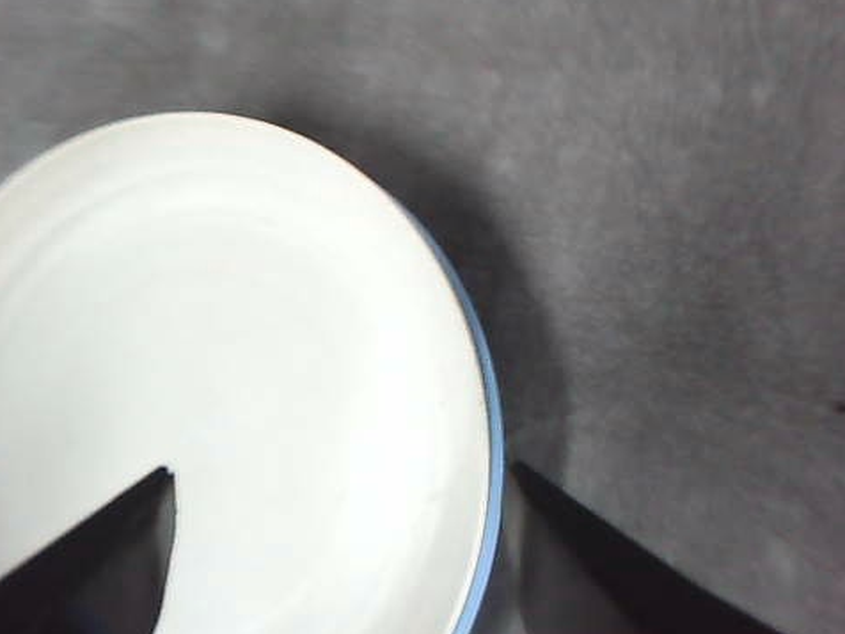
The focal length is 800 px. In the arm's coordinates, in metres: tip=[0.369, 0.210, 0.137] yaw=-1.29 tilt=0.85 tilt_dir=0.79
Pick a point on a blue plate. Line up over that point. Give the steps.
Blue plate: pixel (485, 411)
Spot straight below the gripper: (530, 533)
Offset right in the picture ≈ 0.000 m
Offset up in the picture ≈ 0.027 m
Picture right, in the arm's axes = (cos(yaw), sin(yaw)) = (cos(-1.29), sin(-1.29)) = (0.277, -0.961)
Picture up, in the arm's axes = (-sin(yaw), cos(yaw)) = (0.961, 0.277)
Move = offset right × picture right + offset up × picture up = 0.000 × (0.277, -0.961) + 0.027 × (0.961, 0.277) = (0.026, 0.007) m
Goal = tip + move = (0.369, 0.210) + (0.026, 0.007) = (0.395, 0.217) m
Length of the move = √(0.026² + 0.007²) = 0.027 m
Already lined up (within 0.02 m)? 0.027 ≥ 0.02, so no
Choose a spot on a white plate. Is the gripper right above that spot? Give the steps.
White plate: pixel (199, 391)
Spot straight below the gripper: (530, 533)
Offset right in the picture ≈ -0.099 m
Offset up in the picture ≈ 0.045 m
Picture right, in the arm's axes = (cos(yaw), sin(yaw)) = (cos(-1.29), sin(-1.29)) = (0.277, -0.961)
Picture up, in the arm's axes = (-sin(yaw), cos(yaw)) = (0.961, 0.277)
Move = offset right × picture right + offset up × picture up = -0.099 × (0.277, -0.961) + 0.045 × (0.961, 0.277) = (0.016, 0.108) m
Goal = tip + move = (0.369, 0.210) + (0.016, 0.108) = (0.385, 0.318) m
Length of the move = √(0.016² + 0.108²) = 0.109 m
Lined up (within 0.02 m)? 0.109 ≥ 0.02, so no
